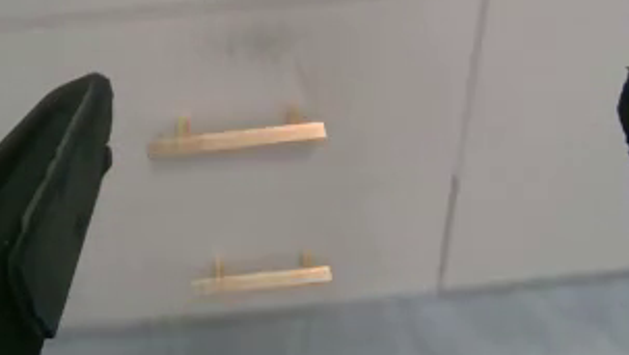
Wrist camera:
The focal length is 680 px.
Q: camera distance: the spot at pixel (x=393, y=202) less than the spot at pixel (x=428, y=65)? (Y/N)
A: N
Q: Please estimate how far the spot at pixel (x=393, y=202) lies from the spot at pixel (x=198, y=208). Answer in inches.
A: They're about 7.9 in apart.
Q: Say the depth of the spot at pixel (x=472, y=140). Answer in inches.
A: The depth is 25.8 in.
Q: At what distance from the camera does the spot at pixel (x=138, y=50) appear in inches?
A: Roughly 21.0 in from the viewpoint.
